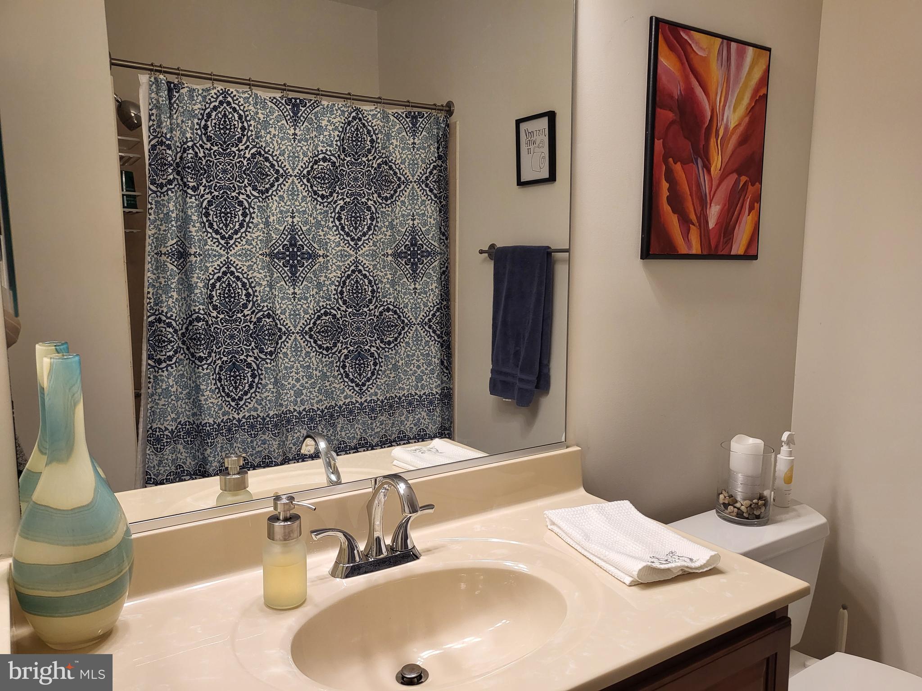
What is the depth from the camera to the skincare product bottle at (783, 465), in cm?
179.3
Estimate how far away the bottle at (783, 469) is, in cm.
179.3
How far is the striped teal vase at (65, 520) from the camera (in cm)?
92.5
